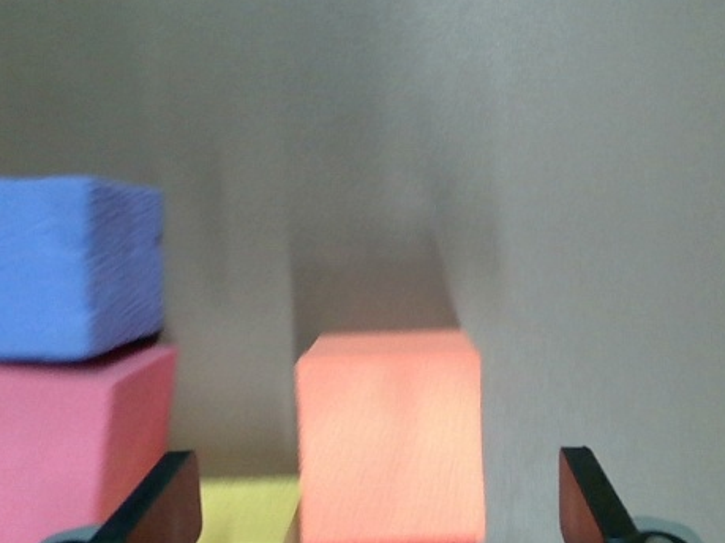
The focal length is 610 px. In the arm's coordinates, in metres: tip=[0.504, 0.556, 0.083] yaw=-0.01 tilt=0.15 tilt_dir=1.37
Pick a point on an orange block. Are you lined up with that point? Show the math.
Orange block: pixel (387, 400)
Where the gripper would land: (382, 430)
Gap right in the picture ~ 0.002 m
Gap up in the picture ~ 0.009 m
Picture right, in the arm's axes = (cos(yaw), sin(yaw)) = (cos(-0.01), sin(-0.01)) = (1.000, -0.010)
Picture up, in the arm's axes = (-sin(yaw), cos(yaw)) = (0.010, 1.000)
Move = gap right * picture right + gap up * picture up = 0.002 * (1.000, -0.010) + 0.009 * (0.010, 1.000) = (0.002, 0.009) m
Target = tip + move = (0.504, 0.556) + (0.002, 0.009) = (0.506, 0.565) m
Length of the move = sqrt(0.002**2 + 0.009**2) = 0.009 m
Lined up (within 0.02 m)? 0.009 < 0.02, so yes
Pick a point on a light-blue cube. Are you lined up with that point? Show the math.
Light-blue cube: pixel (35, 269)
Where the gripper would land: (382, 430)
Gap right in the picture ~ -0.111 m
Gap up in the picture ~ 0.050 m
Picture right, in the arm's axes = (cos(yaw), sin(yaw)) = (cos(-0.01), sin(-0.01)) = (1.000, -0.010)
Picture up, in the arm's axes = (-sin(yaw), cos(yaw)) = (0.010, 1.000)
Move = gap right * picture right + gap up * picture up = -0.111 * (1.000, -0.010) + 0.050 * (0.010, 1.000) = (-0.111, 0.051) m
Target = tip + move = (0.504, 0.556) + (-0.111, 0.051) = (0.393, 0.607) m
Length of the move = sqrt((-0.111)**2 + 0.051**2) = 0.122 m
Lined up (within 0.02 m)? 0.122 >= 0.02, so no
